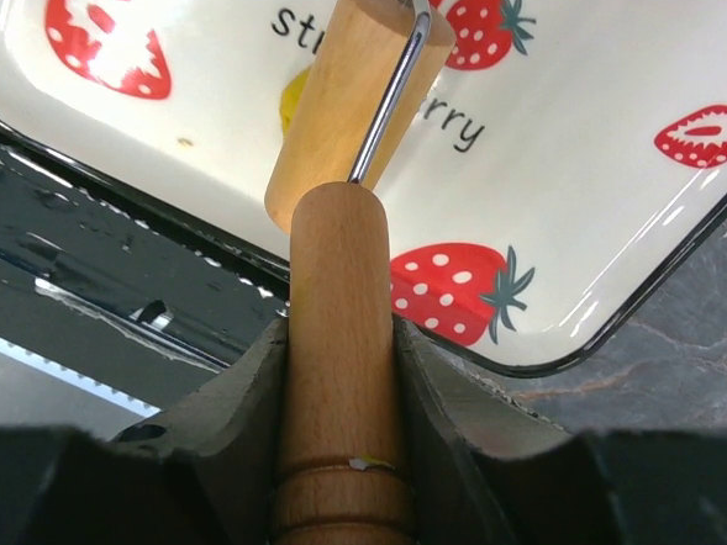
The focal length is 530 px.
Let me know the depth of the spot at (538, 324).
About 310 millimetres.
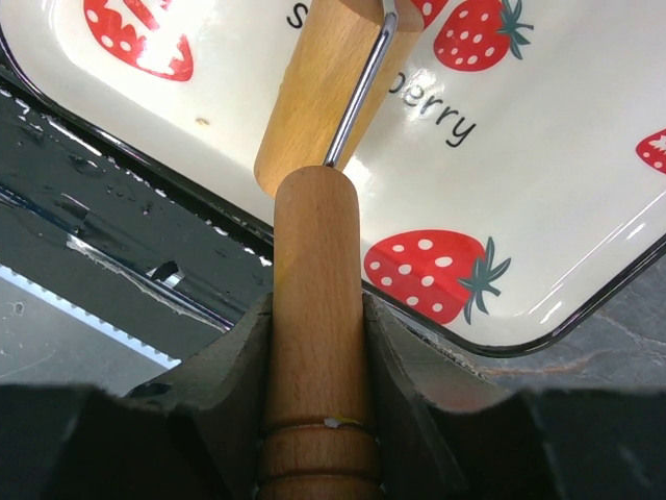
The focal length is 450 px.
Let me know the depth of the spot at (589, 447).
About 32 millimetres.
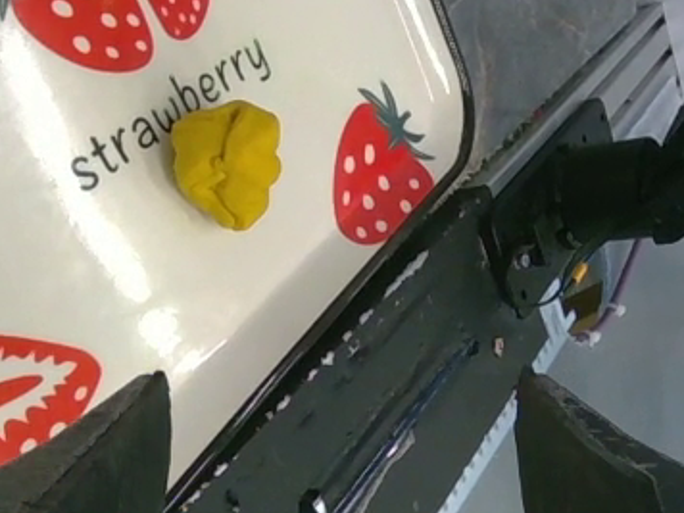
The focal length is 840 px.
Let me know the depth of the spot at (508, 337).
About 486 millimetres.
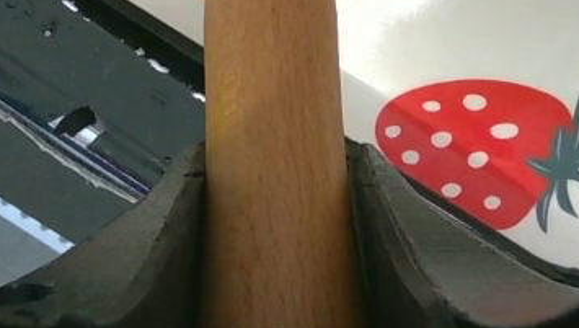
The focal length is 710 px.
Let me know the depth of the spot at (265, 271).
About 110 millimetres.
